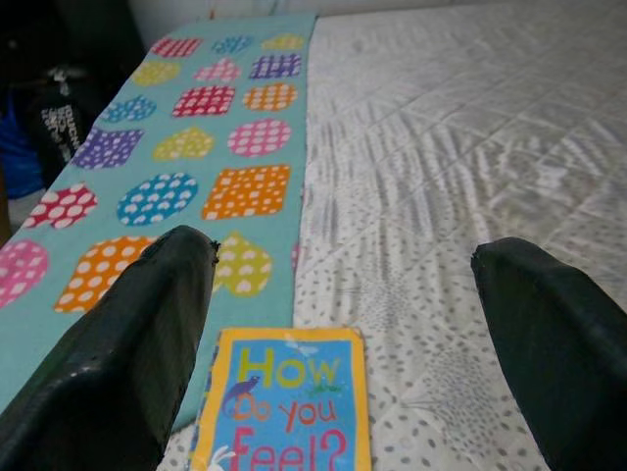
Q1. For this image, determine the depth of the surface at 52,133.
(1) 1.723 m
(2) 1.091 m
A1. (2) 1.091 m

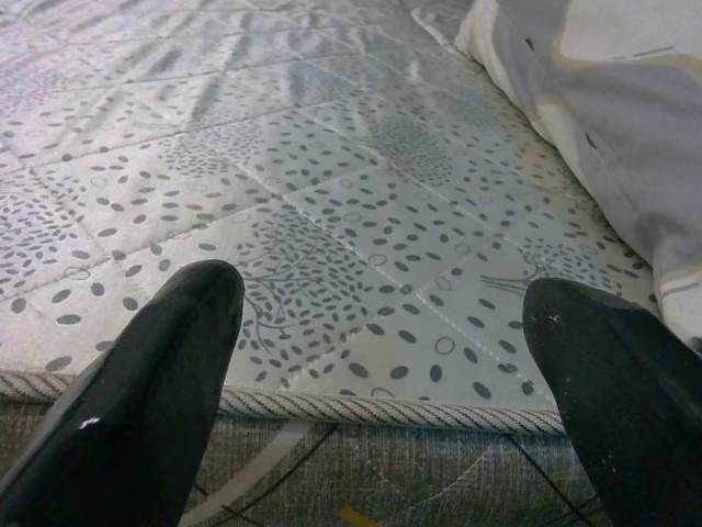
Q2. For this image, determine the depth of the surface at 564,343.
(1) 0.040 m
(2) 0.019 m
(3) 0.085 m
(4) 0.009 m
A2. (3) 0.085 m

